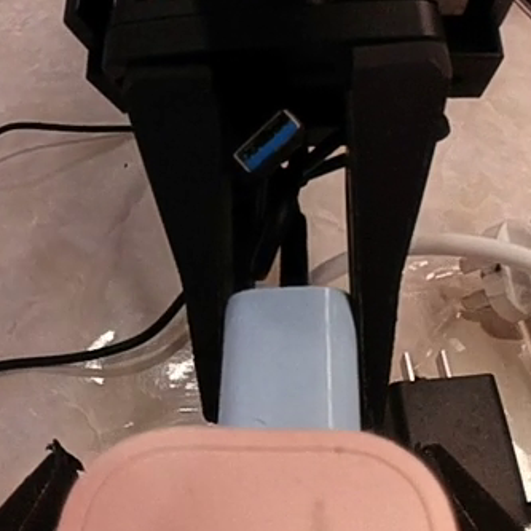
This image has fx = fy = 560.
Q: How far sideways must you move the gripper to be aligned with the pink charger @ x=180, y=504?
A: Left by 0.3 inches
